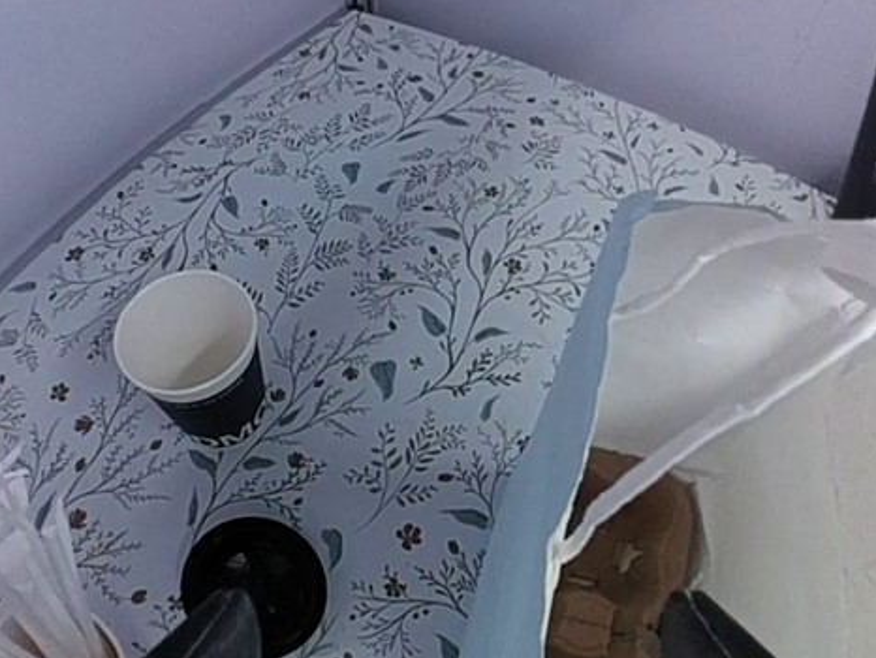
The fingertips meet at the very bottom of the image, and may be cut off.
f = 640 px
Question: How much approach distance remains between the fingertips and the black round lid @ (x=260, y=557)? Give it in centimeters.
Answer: 19.8 cm

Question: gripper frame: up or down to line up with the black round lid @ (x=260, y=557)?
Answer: down

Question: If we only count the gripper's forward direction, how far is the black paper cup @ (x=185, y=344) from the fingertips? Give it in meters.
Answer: 0.273 m

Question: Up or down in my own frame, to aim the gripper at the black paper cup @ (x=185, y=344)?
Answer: down

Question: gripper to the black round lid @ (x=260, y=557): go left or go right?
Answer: left

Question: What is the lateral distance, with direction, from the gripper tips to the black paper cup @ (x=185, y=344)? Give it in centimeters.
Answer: left: 17.5 cm

